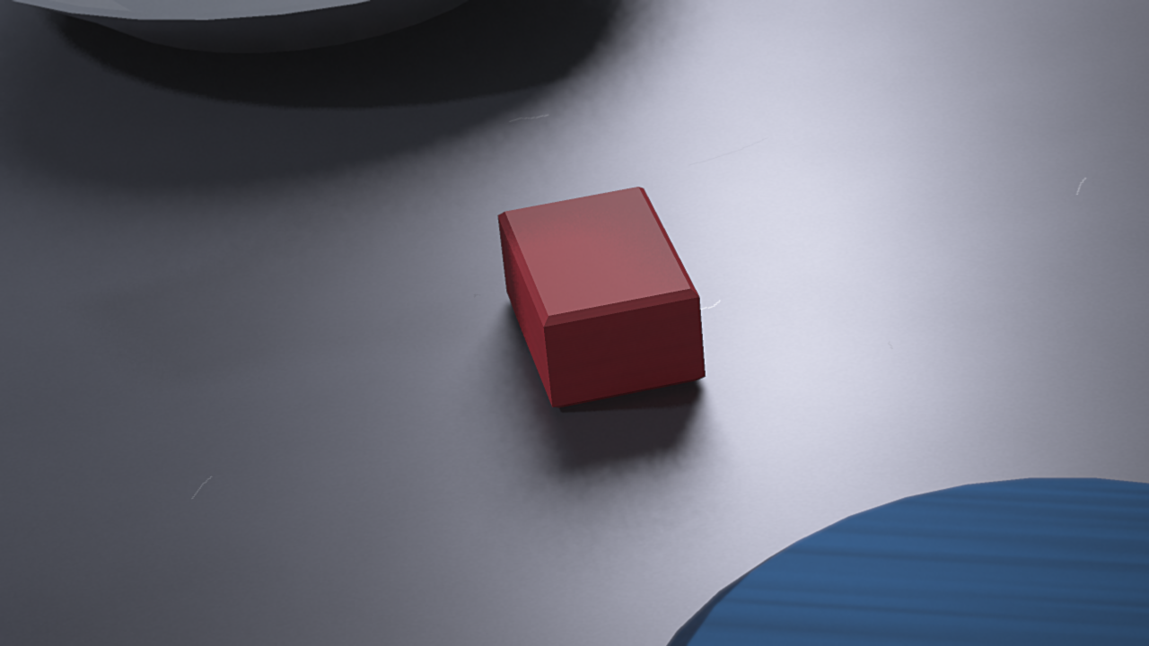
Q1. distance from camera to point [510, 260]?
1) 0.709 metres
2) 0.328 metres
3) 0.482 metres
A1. 3

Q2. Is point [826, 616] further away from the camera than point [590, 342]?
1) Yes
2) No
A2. 2

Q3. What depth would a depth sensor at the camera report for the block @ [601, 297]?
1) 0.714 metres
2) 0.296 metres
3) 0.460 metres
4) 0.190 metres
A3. 3

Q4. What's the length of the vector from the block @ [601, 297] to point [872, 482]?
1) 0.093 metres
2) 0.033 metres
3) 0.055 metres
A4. 3

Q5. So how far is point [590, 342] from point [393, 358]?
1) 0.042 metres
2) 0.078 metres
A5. 1

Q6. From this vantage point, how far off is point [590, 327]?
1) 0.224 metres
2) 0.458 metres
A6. 2

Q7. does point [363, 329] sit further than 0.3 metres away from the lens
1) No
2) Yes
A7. 2

